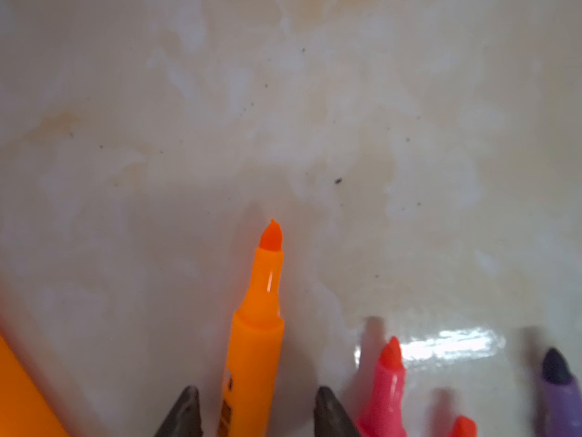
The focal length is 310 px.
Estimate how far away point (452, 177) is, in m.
0.088
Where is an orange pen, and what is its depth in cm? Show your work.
Pixel: (259, 326)
Edge pixels: (226, 361), (277, 369)
Apparent span = sqrt((277 - 226)^2 + (369 - 361)^2) = 52 px
Physical span ≈ 1.4 cm
Depth = focal length * physical span / apparent span = 310 * 1.4 / 52 = 8.3 cm
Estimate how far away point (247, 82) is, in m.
0.088
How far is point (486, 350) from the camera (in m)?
0.094
